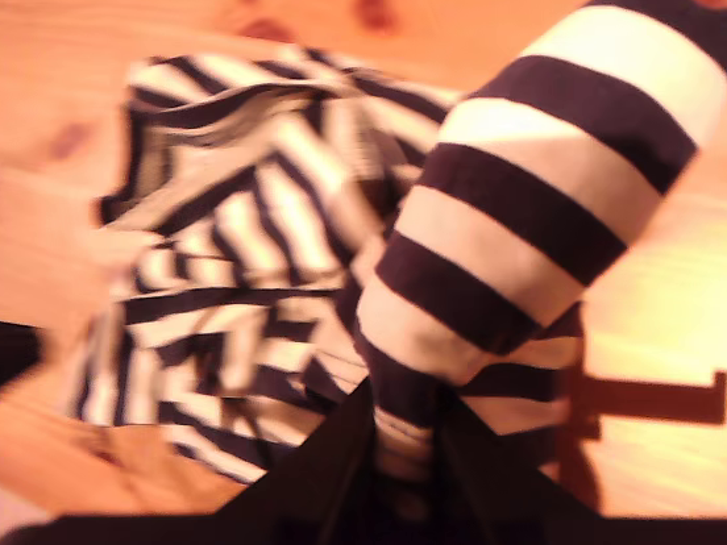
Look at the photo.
viewer distance to point (440, 396): 11 centimeters
distant one of point (246, 30), point (570, 282): point (246, 30)
point (369, 518) vs point (707, 290) farther: point (707, 290)
point (353, 402) vs point (544, 146) closest: point (544, 146)
